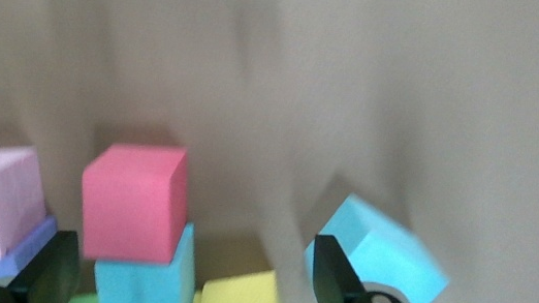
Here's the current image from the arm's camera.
move to the light blue cube at (147, 298) in tool frame: Left: 41 millimetres / down: 78 millimetres / forward: 99 millimetres.
